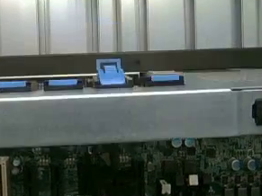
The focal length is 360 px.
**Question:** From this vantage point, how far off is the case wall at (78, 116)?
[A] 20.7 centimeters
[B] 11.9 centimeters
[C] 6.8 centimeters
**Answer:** B

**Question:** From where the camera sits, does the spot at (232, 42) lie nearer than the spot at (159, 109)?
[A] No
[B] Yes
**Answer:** A

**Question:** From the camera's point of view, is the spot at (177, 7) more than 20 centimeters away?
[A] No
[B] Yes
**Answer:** B

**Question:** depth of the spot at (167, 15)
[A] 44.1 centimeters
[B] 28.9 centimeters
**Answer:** B

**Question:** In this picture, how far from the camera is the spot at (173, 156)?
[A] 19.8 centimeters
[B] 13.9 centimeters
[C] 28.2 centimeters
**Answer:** C

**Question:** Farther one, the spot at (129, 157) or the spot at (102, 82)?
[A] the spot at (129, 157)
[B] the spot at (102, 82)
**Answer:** A

